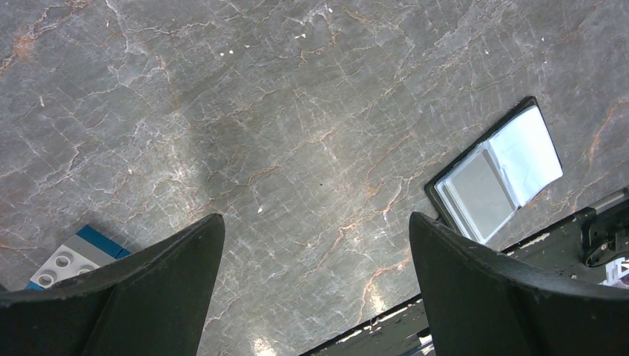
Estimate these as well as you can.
### Can you measure the point at column 550, row 117 to the point at column 146, row 222?
(a) 424 millimetres (b) 1952 millimetres (c) 910 millimetres
(a) 424 millimetres

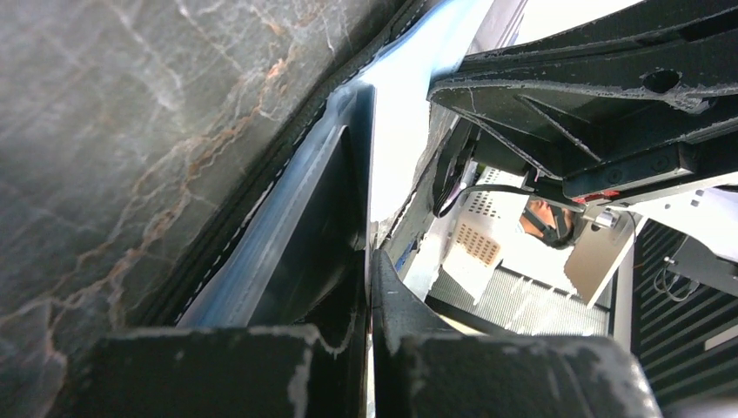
### Can you measure the point at column 405, row 86 to the point at column 539, row 290?
(a) 8067 millimetres (b) 5004 millimetres
(b) 5004 millimetres

